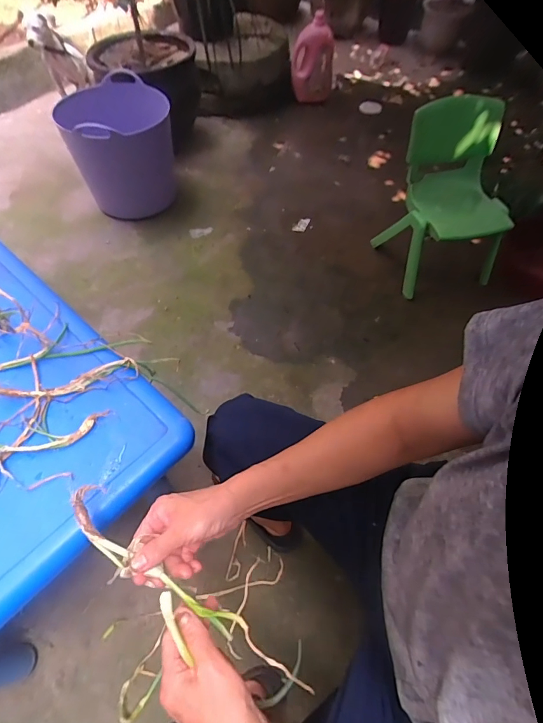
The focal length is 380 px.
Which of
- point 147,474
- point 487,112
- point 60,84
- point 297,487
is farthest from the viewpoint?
point 60,84

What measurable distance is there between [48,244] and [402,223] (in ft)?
4.404

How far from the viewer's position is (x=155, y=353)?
46.99 inches

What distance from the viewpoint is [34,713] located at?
2.400 ft

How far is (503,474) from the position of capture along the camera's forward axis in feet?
0.915

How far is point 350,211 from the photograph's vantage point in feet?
5.331

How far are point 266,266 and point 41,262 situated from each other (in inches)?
32.48

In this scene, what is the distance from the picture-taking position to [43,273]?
134.2cm

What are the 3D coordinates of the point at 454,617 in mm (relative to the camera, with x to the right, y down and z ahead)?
(149, 209, 312)

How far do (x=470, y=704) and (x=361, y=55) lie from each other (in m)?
2.942

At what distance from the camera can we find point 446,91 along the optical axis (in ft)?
7.095

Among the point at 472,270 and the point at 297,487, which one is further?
the point at 472,270

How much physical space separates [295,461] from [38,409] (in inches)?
15.65

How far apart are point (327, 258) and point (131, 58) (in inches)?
44.13

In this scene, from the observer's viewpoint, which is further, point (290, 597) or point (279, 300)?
point (279, 300)

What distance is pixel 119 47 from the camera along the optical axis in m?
1.541

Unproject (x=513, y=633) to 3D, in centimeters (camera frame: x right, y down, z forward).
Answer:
(15.7, 17.6, 24.8)

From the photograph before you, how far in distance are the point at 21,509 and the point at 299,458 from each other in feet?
1.212

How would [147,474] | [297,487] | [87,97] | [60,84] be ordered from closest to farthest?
[297,487] < [147,474] < [87,97] < [60,84]

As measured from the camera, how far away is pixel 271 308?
126.5 cm

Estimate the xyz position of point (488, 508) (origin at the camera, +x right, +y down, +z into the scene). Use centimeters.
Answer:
(16.2, 11.0, 28.5)

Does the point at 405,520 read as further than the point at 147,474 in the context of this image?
No

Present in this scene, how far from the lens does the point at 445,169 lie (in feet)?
4.126
